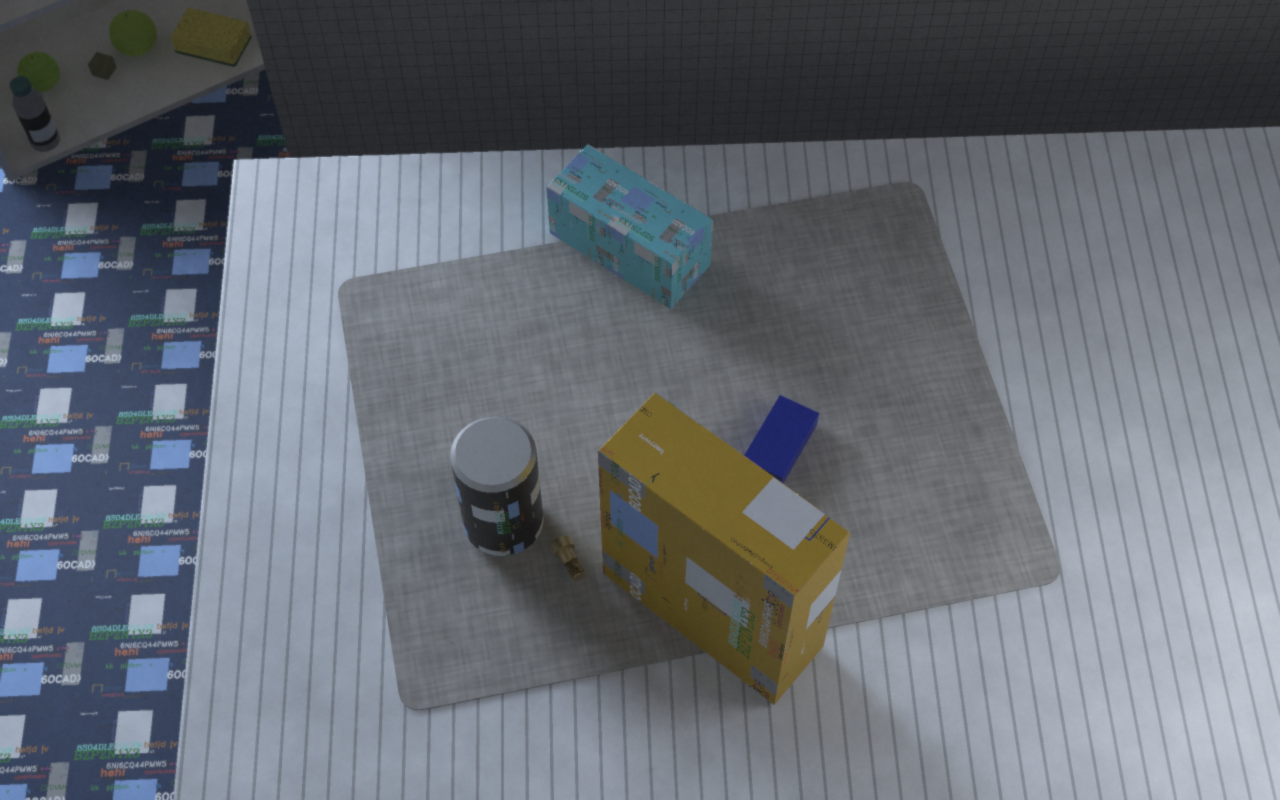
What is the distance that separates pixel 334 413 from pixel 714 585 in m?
0.41

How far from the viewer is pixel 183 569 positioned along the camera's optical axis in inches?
95.76

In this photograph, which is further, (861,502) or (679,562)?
(861,502)

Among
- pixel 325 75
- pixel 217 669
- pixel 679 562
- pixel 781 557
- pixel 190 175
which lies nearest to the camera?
pixel 781 557

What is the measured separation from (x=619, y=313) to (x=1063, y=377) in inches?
15.36

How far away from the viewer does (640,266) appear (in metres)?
1.54

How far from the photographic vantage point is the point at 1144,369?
1.53 meters

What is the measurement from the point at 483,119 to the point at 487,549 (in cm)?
69.1

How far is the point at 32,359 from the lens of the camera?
2.60 m

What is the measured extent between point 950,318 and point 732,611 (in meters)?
0.40

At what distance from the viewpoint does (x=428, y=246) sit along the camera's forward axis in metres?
1.60

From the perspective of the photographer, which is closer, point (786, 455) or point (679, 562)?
point (679, 562)

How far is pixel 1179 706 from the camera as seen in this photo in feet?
4.53

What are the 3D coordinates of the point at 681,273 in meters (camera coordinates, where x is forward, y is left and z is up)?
(1.535, -0.036, 0.110)

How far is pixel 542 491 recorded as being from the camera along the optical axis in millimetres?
1473

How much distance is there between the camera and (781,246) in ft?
5.24

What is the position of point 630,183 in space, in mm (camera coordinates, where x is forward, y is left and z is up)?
(1545, 8, 189)
